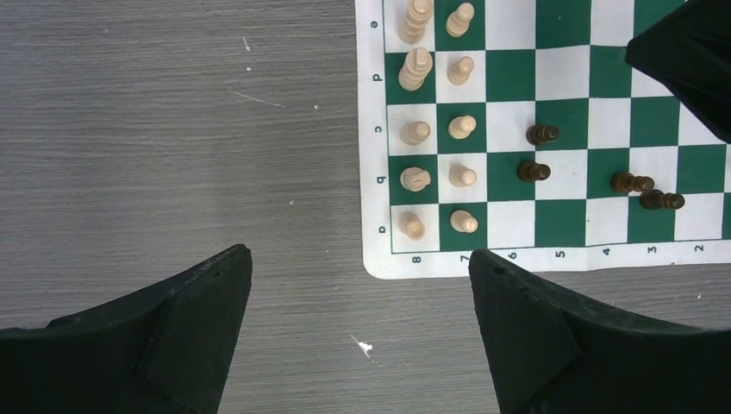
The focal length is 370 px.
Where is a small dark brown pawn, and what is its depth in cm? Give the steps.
Location: (534, 172)
Edges: (517, 171), (550, 171)
Apparent size = 550 - 517 = 33 px
Physical size: about 2.3 cm
Depth = focal length * physical size / apparent size = 370 * 2.3 / 33 = 25.8 cm
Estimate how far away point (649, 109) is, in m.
0.28
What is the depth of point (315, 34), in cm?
26.7
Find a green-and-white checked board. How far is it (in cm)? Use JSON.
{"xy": [554, 78], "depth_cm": 27.2}
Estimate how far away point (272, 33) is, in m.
0.27
